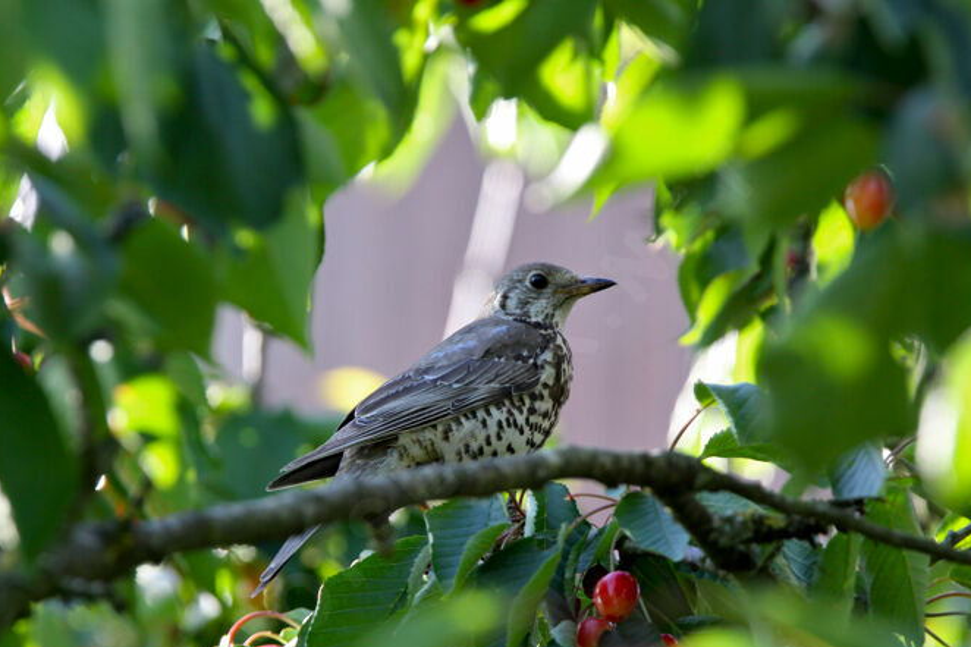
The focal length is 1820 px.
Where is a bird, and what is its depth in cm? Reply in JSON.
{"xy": [461, 392], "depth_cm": 95.0}
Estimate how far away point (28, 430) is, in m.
0.481
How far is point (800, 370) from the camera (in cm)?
46.1
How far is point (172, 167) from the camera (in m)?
0.486
